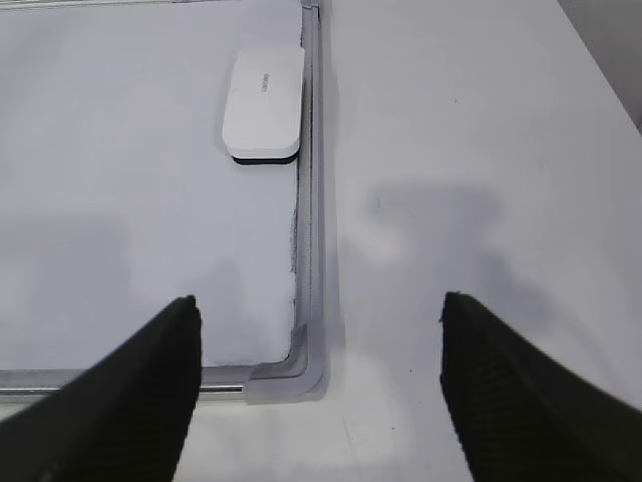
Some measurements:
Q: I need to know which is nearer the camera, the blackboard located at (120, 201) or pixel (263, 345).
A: Of the blackboard located at (120, 201) and pixel (263, 345), the shallower in depth is pixel (263, 345).
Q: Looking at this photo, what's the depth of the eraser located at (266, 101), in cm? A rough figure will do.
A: In this image, the depth of the eraser located at (266, 101) is roughly 40 centimetres.
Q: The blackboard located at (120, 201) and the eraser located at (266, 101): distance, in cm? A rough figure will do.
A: From the blackboard located at (120, 201) to the eraser located at (266, 101) it is 14 centimetres.
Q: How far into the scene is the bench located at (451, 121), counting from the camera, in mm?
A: The bench located at (451, 121) appears at a camera distance of 429 millimetres.
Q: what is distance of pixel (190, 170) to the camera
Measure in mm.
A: In camera coordinates, pixel (190, 170) has a depth of 399 millimetres.
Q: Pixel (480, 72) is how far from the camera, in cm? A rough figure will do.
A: Pixel (480, 72) has a depth from the camera of 46 centimetres.
